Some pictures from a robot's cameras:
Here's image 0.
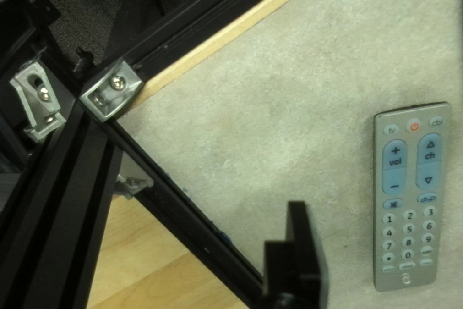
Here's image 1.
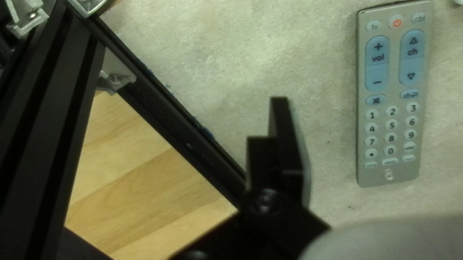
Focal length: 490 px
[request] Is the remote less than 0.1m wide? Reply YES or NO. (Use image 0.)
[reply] YES
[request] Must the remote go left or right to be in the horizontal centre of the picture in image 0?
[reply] left
